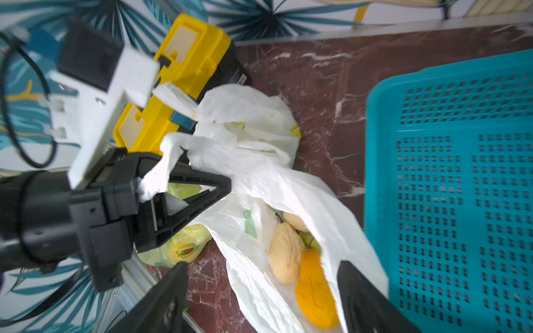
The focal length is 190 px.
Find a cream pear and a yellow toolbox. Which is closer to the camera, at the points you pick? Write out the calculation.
Cream pear: pixel (285, 256), depth ≈ 25.3 cm
Yellow toolbox: pixel (184, 72), depth ≈ 39.0 cm
Comparison: 25.3 < 39.0
Closer to the camera: cream pear
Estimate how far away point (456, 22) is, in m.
0.342
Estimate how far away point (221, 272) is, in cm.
44.6
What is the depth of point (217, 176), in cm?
17.6
